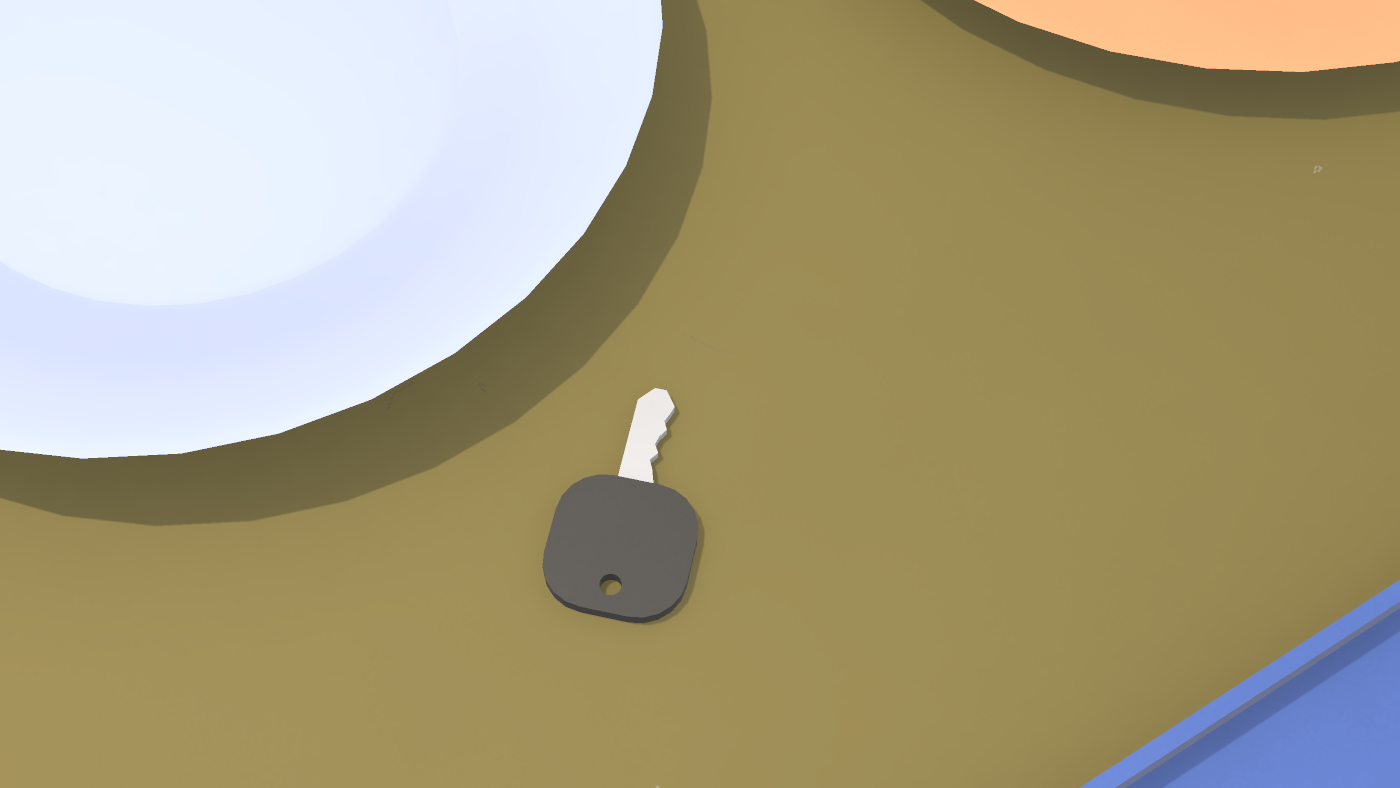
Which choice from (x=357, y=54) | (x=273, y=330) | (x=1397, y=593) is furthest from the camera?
(x=357, y=54)

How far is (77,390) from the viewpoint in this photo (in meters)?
0.34

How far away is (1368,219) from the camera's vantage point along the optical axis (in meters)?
0.38

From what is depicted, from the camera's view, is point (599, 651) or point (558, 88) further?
point (558, 88)

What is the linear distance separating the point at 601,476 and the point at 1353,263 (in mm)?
153

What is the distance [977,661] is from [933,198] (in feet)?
0.32

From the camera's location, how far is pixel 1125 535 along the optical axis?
343 mm

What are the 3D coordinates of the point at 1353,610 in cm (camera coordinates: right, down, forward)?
(11.1, 3.7, 32.5)

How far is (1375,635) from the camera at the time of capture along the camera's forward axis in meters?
0.33

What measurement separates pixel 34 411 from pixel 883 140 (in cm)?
16.9

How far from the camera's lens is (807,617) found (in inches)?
13.19

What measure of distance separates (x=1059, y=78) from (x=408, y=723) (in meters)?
0.18

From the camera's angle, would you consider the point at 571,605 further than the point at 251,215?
No

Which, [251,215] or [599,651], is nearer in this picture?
[599,651]

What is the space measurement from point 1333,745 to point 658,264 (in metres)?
0.15

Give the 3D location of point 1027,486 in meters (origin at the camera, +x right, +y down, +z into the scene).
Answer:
(0.060, 0.017, 0.347)

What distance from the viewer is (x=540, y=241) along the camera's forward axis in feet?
1.13

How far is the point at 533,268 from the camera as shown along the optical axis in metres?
0.34

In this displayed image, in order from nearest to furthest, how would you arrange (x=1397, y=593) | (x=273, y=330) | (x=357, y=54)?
(x=1397, y=593) < (x=273, y=330) < (x=357, y=54)

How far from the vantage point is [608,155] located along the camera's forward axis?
35.2 cm

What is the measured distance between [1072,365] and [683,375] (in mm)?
73

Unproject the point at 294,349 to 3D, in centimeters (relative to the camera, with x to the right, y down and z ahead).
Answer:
(-7.3, -0.8, 34.3)

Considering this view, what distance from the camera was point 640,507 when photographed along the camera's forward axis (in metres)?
0.34
